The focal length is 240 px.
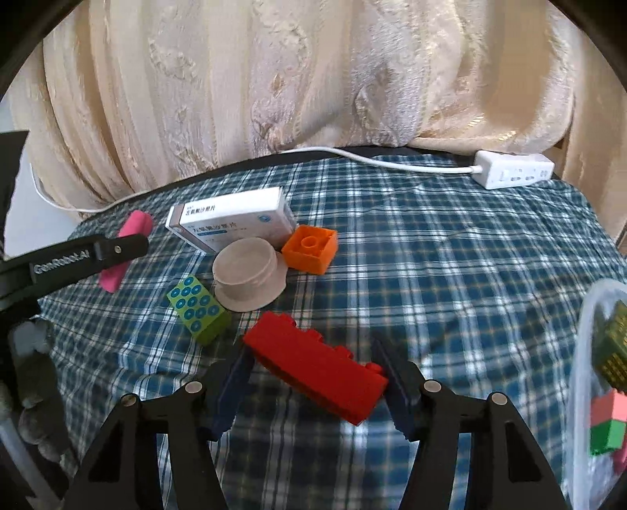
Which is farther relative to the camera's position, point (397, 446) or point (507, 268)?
point (507, 268)

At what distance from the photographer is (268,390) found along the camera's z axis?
0.132 m

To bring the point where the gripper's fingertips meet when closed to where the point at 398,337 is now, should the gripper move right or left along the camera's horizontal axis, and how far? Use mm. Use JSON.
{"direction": "right", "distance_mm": 51}

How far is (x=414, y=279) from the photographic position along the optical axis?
0.169 m

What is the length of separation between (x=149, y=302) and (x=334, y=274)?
179 millimetres

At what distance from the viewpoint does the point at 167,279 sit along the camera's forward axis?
211 millimetres

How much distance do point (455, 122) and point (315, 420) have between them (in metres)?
0.390

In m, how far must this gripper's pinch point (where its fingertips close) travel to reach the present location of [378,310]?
0.052

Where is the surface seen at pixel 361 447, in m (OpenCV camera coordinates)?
(0.025, 0.091, 0.103)

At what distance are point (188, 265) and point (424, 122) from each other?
0.337 meters

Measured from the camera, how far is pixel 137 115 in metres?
0.260

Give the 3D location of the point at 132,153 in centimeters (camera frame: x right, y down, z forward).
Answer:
(-36.4, -24.4, 33.0)

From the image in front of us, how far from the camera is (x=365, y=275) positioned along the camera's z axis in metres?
0.179

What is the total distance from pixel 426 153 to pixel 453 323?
0.909 ft

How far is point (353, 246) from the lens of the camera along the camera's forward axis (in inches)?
7.94

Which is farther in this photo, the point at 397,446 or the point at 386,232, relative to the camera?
the point at 386,232

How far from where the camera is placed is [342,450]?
10.4cm

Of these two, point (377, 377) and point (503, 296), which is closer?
point (377, 377)

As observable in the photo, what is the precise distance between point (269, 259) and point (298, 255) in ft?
0.069

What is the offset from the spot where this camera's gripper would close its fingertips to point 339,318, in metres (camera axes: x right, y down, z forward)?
(0.015, -0.008, 0.030)

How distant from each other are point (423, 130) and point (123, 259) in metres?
0.371

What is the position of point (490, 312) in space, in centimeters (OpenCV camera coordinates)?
(12.6, 2.6, 14.0)

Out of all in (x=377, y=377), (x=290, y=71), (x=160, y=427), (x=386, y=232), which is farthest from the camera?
(x=290, y=71)

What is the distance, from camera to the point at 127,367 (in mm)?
148

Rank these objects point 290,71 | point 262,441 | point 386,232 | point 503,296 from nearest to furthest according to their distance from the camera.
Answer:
point 262,441 → point 503,296 → point 386,232 → point 290,71

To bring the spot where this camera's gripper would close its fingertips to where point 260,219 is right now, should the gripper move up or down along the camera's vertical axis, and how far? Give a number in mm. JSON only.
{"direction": "up", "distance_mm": 76}

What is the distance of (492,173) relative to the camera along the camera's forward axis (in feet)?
0.720
